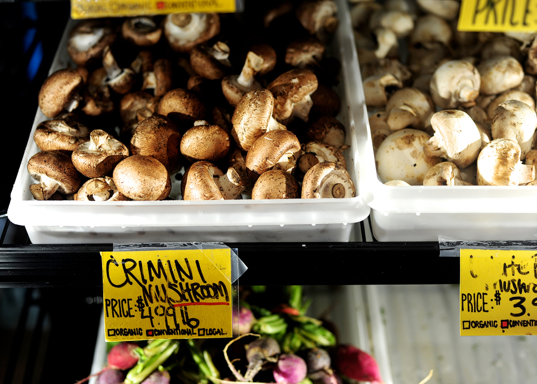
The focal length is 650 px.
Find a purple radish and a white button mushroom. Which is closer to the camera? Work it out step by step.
Purple radish: at (317, 363), depth ≈ 77.3 cm
White button mushroom: at (404, 157), depth ≈ 65.8 cm
Comparison: 65.8 < 77.3
Closer to the camera: white button mushroom
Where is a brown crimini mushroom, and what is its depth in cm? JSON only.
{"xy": [253, 117], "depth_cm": 60.6}
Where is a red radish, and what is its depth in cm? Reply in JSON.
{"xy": [123, 355], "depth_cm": 75.4}
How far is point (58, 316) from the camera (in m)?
0.853
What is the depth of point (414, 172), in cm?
65.9
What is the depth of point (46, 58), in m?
0.804
